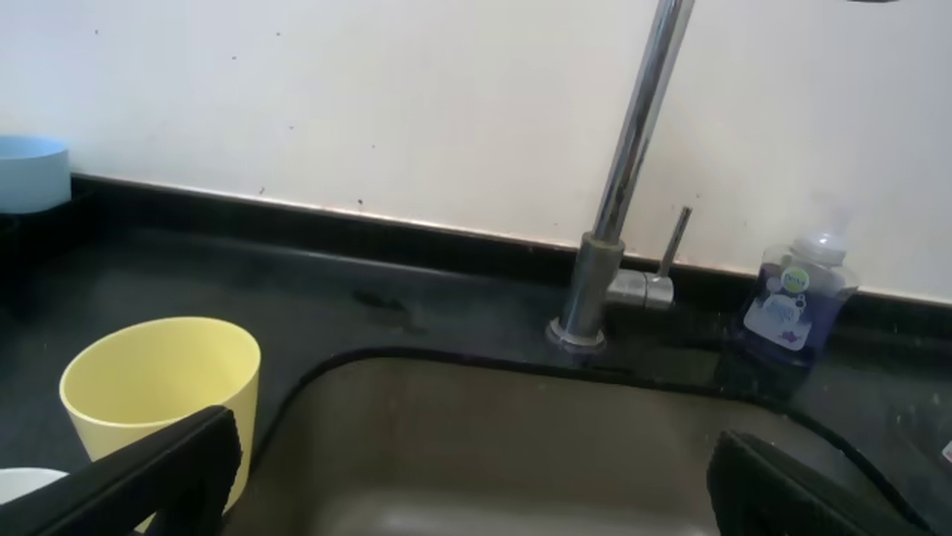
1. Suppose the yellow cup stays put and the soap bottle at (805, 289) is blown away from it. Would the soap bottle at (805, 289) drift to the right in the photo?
Yes
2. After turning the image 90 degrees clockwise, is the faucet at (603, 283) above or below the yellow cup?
Below
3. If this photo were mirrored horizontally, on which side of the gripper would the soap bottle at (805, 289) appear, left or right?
Left
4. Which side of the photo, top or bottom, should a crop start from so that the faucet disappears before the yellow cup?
Top
